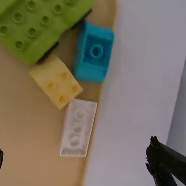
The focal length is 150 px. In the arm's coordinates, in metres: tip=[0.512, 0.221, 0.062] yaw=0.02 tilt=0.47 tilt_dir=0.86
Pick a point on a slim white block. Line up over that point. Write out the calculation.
Slim white block: pixel (78, 128)
Where the gripper would land: (50, 118)
Offset right in the picture ≈ 0.030 m
Offset up in the picture ≈ -0.012 m
Picture right, in the arm's axes = (cos(yaw), sin(yaw)) = (cos(0.02), sin(0.02)) = (1.000, 0.020)
Picture up, in the arm's axes = (-sin(yaw), cos(yaw)) = (-0.020, 1.000)
Move = offset right · picture right + offset up · picture up = 0.030 · (1.000, 0.020) + (-0.012) · (-0.020, 1.000) = (0.030, -0.011) m
Goal = tip + move = (0.512, 0.221) + (0.030, -0.011) = (0.542, 0.210) m
Length of the move = √(0.030² + (-0.011)²) = 0.032 m
Lined up to begin with (within 0.02 m)? 0.032 ≥ 0.02, so no
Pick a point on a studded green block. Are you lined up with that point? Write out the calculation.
Studded green block: pixel (28, 29)
Where the gripper would land: (50, 118)
Offset right in the picture ≈ -0.020 m
Offset up in the picture ≈ 0.086 m
Picture right, in the arm's axes = (cos(yaw), sin(yaw)) = (cos(0.02), sin(0.02)) = (1.000, 0.020)
Picture up, in the arm's axes = (-sin(yaw), cos(yaw)) = (-0.020, 1.000)
Move = offset right · picture right + offset up · picture up = -0.020 · (1.000, 0.020) + 0.086 · (-0.020, 1.000) = (-0.022, 0.086) m
Goal = tip + move = (0.512, 0.221) + (-0.022, 0.086) = (0.490, 0.307) m
Length of the move = √((-0.022)² + 0.086²) = 0.089 m
Lined up (within 0.02 m)? 0.089 ≥ 0.02, so no
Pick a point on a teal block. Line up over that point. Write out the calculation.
Teal block: pixel (94, 52)
Where the gripper would land: (50, 118)
Offset right in the picture ≈ 0.043 m
Offset up in the picture ≈ 0.069 m
Picture right, in the arm's axes = (cos(yaw), sin(yaw)) = (cos(0.02), sin(0.02)) = (1.000, 0.020)
Picture up, in the arm's axes = (-sin(yaw), cos(yaw)) = (-0.020, 1.000)
Move = offset right · picture right + offset up · picture up = 0.043 · (1.000, 0.020) + 0.069 · (-0.020, 1.000) = (0.042, 0.070) m
Goal = tip + move = (0.512, 0.221) + (0.042, 0.070) = (0.554, 0.291) m
Length of the move = √(0.042² + 0.070²) = 0.082 m
Lined up to begin with (within 0.02 m)? 0.082 ≥ 0.02, so no
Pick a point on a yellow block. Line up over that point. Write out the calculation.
Yellow block: pixel (56, 81)
Where the gripper would land: (50, 118)
Offset right in the picture ≈ 0.003 m
Offset up in the picture ≈ 0.041 m
Picture right, in the arm's axes = (cos(yaw), sin(yaw)) = (cos(0.02), sin(0.02)) = (1.000, 0.020)
Picture up, in the arm's axes = (-sin(yaw), cos(yaw)) = (-0.020, 1.000)
Move = offset right · picture right + offset up · picture up = 0.003 · (1.000, 0.020) + 0.041 · (-0.020, 1.000) = (0.002, 0.041) m
Goal = tip + move = (0.512, 0.221) + (0.002, 0.041) = (0.514, 0.262) m
Length of the move = √(0.002² + 0.041²) = 0.041 m
Lined up to begin with (within 0.02 m)? 0.041 ≥ 0.02, so no
